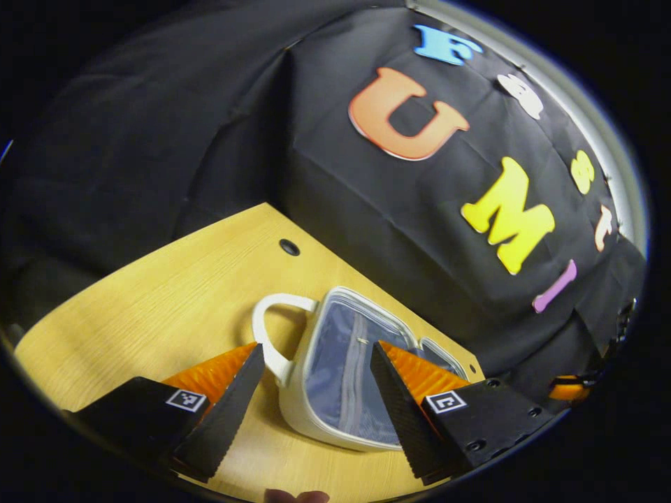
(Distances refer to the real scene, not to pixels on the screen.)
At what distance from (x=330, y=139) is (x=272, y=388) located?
605 millimetres

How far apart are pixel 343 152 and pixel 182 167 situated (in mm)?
462

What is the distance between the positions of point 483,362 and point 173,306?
1.223 m

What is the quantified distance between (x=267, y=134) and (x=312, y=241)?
37.7cm

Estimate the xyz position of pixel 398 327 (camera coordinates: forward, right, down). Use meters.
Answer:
(0.402, 0.125, 0.169)

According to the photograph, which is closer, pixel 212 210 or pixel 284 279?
pixel 284 279

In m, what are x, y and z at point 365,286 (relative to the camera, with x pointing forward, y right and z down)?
(0.620, 0.084, 0.113)

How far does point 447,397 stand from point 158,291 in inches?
10.48

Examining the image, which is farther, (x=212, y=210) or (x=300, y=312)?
(x=212, y=210)

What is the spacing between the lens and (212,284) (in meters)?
0.253

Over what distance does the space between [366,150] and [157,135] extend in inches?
21.91

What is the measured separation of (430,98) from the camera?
1.476 ft

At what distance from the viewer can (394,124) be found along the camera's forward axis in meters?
0.494

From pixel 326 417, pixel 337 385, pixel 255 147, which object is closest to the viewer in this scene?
pixel 326 417

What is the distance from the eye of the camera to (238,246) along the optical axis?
361 millimetres

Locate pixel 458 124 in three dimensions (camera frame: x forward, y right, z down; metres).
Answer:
(0.471, 0.359, -0.416)

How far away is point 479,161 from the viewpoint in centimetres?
50.6

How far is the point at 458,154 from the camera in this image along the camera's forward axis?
507 mm

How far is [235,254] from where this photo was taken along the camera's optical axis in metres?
0.337

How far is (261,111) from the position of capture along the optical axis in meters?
0.495

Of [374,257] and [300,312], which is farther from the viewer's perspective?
[374,257]

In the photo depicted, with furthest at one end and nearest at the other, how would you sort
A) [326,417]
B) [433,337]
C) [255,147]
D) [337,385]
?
[433,337]
[255,147]
[337,385]
[326,417]

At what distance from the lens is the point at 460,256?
613 millimetres
